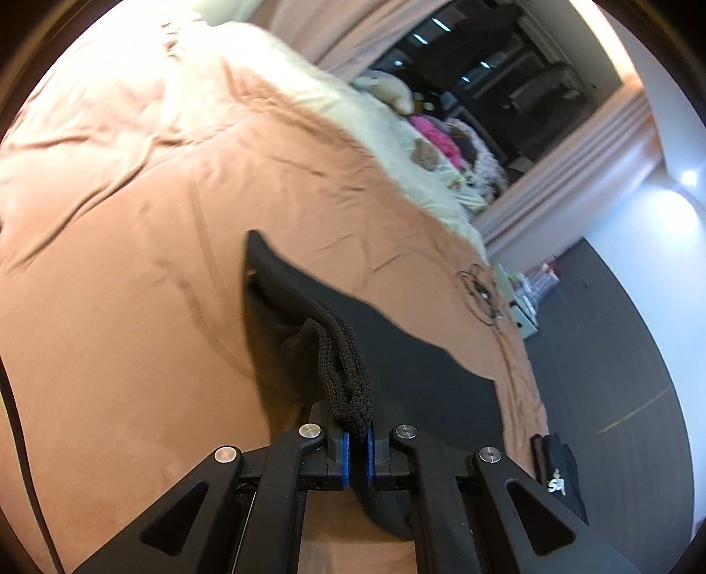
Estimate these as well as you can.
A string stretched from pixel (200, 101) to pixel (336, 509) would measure 79.6 cm.
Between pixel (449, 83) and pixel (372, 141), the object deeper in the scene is pixel (449, 83).
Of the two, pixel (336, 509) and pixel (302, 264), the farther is pixel (302, 264).
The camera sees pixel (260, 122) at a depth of 55.2 cm.
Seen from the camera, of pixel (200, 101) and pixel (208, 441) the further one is pixel (200, 101).
